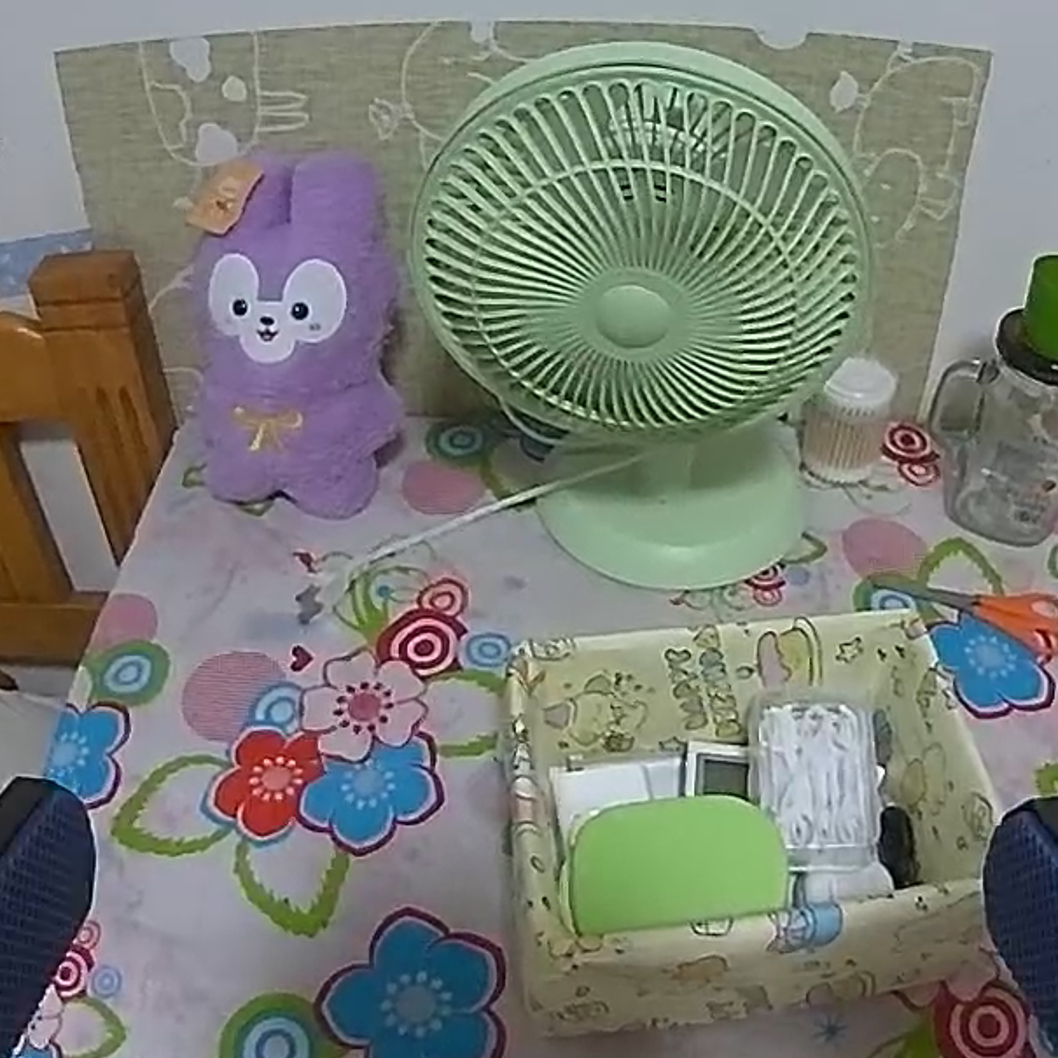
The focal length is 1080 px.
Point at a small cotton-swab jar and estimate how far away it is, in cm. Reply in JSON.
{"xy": [850, 420], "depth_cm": 68.4}
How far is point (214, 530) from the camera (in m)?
0.682
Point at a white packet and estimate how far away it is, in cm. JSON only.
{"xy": [812, 780], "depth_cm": 46.5}
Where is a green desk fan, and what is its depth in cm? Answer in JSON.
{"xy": [642, 306], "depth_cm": 47.1}
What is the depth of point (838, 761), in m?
0.469
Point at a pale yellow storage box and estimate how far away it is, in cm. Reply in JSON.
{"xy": [737, 952], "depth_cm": 36.6}
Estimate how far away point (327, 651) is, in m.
0.605
